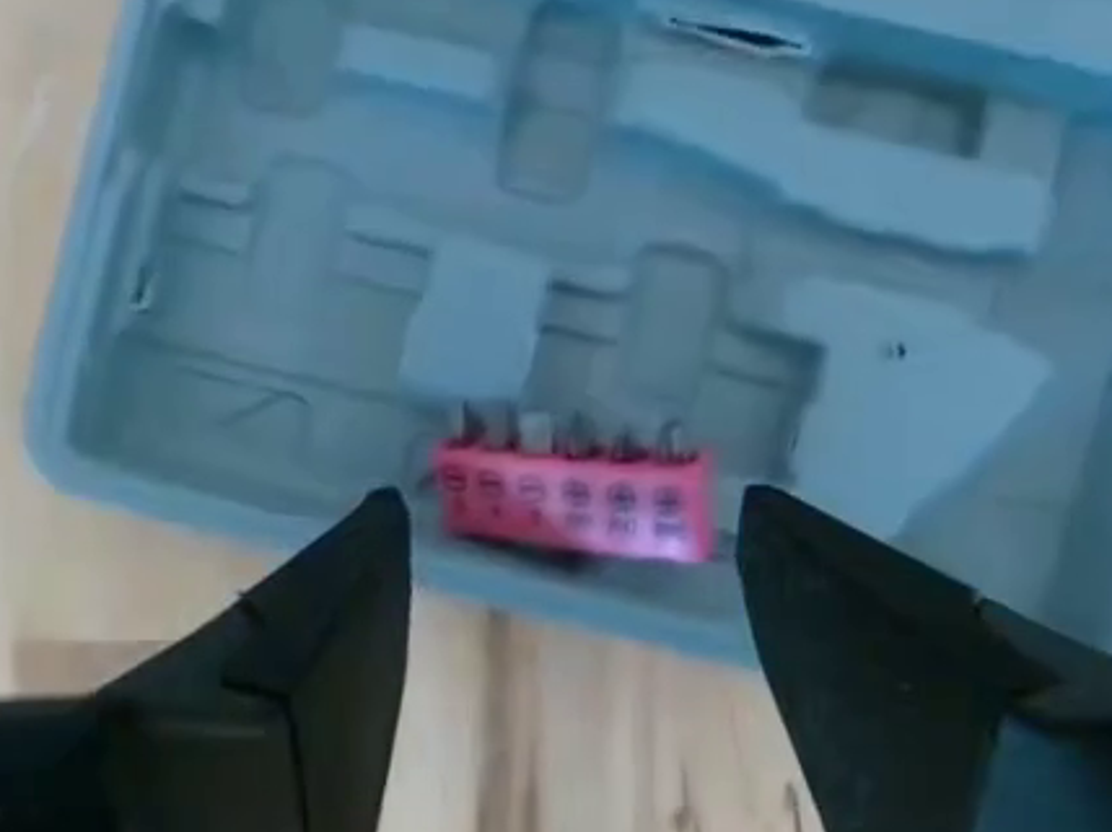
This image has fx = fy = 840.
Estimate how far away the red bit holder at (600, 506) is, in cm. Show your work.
Actual size ≈ 4.5 cm
Edges: (442, 495), (708, 509)
Size in pixels = √((708 − 442)² + (509 − 495)²) = 266 px
Distance = focal length × actual size / size in pixels = 840 × 4.5 / 266 = 14.2 cm
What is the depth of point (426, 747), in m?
0.163
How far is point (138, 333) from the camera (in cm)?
15.2
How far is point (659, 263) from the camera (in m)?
0.150
